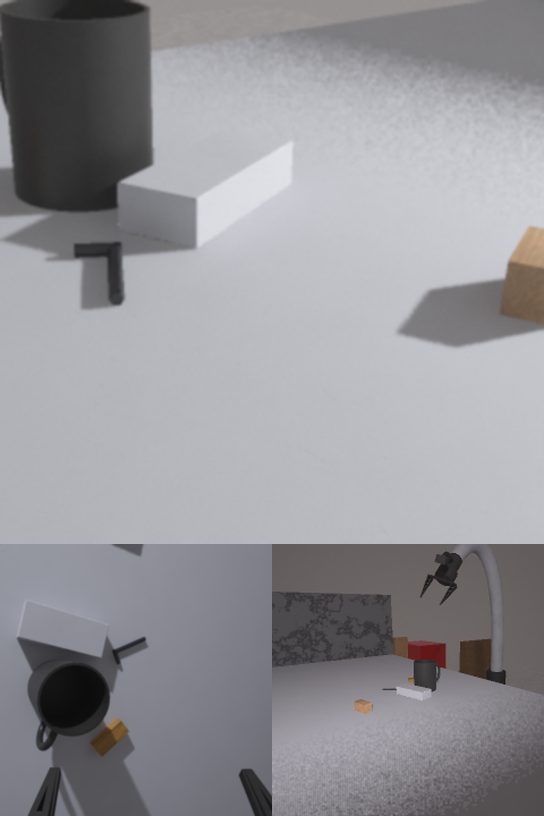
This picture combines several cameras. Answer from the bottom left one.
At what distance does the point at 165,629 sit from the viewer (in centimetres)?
50.7

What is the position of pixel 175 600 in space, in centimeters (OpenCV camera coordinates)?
(7.0, -14.2, 51.1)

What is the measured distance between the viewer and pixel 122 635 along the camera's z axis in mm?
471

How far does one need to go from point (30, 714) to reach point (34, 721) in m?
0.012

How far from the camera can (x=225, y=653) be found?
22.60 inches

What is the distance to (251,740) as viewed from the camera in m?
0.631

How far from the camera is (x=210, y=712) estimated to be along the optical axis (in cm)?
57.2

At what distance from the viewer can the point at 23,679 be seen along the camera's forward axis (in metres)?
0.404

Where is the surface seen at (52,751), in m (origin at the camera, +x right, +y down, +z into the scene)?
(-0.132, 0.112, 0.434)

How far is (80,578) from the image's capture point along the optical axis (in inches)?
16.90

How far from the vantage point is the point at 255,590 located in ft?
1.948

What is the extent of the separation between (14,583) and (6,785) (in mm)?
298

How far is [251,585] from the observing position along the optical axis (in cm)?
58.8

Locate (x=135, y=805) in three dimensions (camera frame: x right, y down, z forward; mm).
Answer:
(-2, 229, 514)
